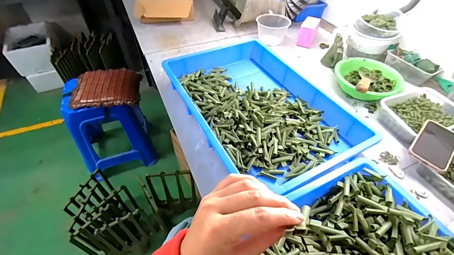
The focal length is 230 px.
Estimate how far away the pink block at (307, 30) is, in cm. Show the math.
Endpoints: (312, 16), (303, 47)
Real size ≈ 13.8 cm
Size in the image = √((312 - 303)² + (47 - 16)²) = 32 px
Depth = focal length · real size / size in the image = 230 · 13.8 / 32 = 99.2 cm
